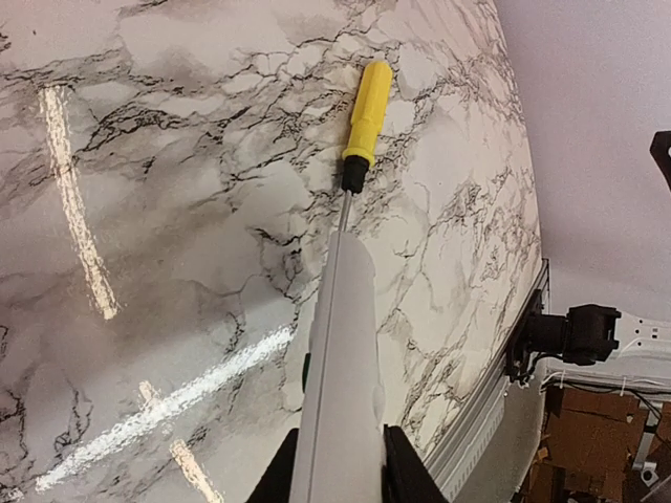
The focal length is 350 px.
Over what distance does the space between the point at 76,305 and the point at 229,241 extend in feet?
0.236

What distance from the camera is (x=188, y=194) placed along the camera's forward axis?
137 millimetres

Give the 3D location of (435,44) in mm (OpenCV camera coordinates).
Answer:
(93, -212, 298)

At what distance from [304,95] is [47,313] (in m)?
0.163

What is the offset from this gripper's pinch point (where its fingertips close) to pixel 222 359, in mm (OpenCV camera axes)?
(-55, -7, 56)

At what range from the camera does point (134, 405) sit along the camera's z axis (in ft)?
0.387

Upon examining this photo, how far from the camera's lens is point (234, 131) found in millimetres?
151

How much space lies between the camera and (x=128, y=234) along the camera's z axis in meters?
0.119

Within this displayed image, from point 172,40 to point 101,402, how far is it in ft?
0.507

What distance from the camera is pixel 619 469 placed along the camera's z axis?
5.665 feet

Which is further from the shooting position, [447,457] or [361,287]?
[447,457]

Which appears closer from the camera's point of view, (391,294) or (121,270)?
(121,270)

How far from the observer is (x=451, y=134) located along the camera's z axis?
1.029 feet

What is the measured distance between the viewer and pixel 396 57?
248 millimetres

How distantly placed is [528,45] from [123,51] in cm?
65.7

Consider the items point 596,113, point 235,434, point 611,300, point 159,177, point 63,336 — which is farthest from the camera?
point 611,300

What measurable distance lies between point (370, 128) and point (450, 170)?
138 millimetres

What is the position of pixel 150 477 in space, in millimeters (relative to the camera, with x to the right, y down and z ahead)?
(-84, 95, 119)

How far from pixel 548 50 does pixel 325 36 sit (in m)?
0.538

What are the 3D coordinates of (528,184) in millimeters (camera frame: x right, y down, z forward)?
(323, -128, 546)

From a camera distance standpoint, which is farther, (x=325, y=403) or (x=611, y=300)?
(x=611, y=300)

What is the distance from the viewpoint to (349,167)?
7.58 inches

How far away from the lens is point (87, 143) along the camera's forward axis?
4.10 inches

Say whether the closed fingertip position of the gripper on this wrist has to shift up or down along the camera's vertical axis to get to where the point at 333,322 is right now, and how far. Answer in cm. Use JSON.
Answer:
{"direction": "up", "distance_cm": 3.6}

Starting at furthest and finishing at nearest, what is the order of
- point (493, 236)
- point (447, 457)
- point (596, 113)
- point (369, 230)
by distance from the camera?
point (596, 113), point (493, 236), point (447, 457), point (369, 230)

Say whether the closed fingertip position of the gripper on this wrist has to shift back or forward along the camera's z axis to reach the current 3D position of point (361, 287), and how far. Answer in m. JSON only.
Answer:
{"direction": "forward", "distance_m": 0.022}

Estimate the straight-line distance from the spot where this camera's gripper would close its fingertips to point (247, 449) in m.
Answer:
0.091
